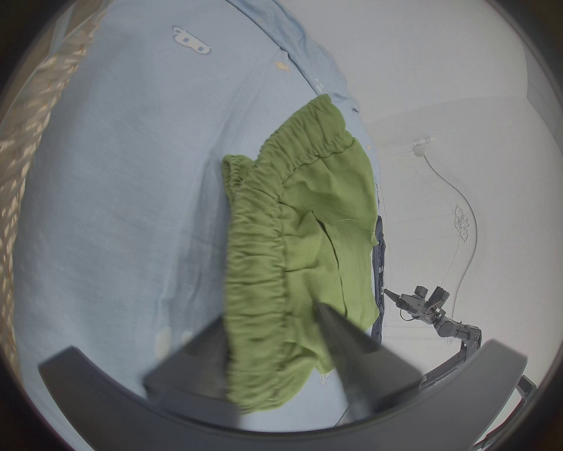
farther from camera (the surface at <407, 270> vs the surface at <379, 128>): surface at <379, 128>
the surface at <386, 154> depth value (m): 1.025
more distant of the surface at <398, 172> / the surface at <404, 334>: surface at <398, 172>
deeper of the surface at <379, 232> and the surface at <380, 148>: surface at <380, 148>
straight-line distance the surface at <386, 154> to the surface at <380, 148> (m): 0.089
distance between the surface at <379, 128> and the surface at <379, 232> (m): 1.254
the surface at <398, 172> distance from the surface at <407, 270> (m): 0.705
